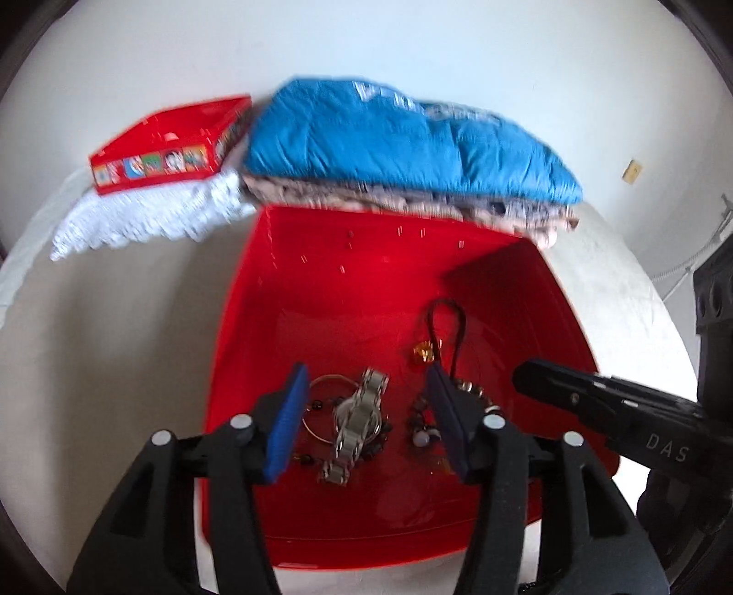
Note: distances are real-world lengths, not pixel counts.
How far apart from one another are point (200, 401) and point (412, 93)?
1.924ft

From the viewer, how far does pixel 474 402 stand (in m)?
0.088

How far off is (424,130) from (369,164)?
0.288 ft

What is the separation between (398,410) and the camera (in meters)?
0.189

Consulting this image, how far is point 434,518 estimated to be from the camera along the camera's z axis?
0.141 metres

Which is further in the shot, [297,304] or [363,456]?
[297,304]

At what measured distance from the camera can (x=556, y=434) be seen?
173mm

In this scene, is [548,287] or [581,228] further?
[581,228]

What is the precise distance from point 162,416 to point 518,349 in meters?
0.303

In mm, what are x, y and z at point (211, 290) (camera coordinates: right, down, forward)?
(-138, -9, 221)

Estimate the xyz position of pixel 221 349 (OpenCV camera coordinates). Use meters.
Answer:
(-0.073, 0.024, 0.125)

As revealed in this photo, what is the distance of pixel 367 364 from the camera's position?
0.683 feet

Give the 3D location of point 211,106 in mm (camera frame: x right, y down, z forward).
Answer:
(-303, -379, 386)

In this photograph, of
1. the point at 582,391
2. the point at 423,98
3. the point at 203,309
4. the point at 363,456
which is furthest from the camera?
the point at 423,98

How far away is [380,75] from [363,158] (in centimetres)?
30.8

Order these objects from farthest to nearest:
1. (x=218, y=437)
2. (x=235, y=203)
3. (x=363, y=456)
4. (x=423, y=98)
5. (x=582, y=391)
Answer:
1. (x=423, y=98)
2. (x=235, y=203)
3. (x=363, y=456)
4. (x=582, y=391)
5. (x=218, y=437)

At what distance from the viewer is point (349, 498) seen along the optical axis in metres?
0.145

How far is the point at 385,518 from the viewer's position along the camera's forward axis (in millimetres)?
139

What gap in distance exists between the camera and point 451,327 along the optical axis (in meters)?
0.241

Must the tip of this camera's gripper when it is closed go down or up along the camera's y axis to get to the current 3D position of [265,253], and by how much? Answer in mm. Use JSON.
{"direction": "up", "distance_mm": 72}

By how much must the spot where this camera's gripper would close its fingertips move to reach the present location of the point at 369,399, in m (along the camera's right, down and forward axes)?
(0.001, 0.028, 0.041)

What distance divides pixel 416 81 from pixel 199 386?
587 mm

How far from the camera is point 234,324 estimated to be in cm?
14.8

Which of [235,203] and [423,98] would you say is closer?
[235,203]

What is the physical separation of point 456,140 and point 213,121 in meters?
0.456

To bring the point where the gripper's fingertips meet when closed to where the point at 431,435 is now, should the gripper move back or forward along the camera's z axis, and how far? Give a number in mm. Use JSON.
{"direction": "forward", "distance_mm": 35}

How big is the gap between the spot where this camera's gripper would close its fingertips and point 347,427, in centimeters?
5.2
